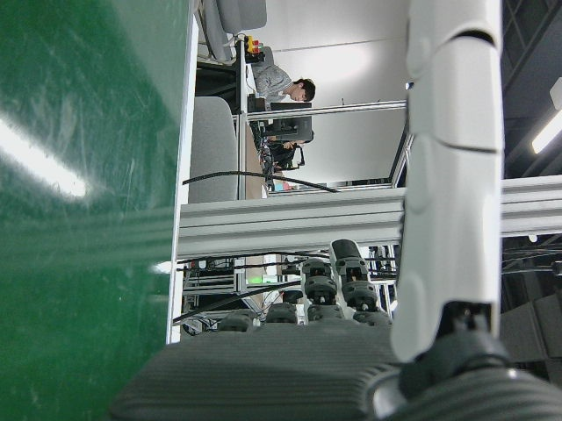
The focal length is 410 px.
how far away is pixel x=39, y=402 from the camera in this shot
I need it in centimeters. Around 13.7 cm.
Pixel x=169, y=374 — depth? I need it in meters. Maybe 0.079 m.
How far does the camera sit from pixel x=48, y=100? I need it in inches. Pixel x=48, y=100 sits about 6.2 in away.
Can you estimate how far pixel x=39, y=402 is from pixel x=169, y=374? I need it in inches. 3.6 in or so.
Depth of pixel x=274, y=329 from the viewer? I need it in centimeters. I'd say 9.6 cm.
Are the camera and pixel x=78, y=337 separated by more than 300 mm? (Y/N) N
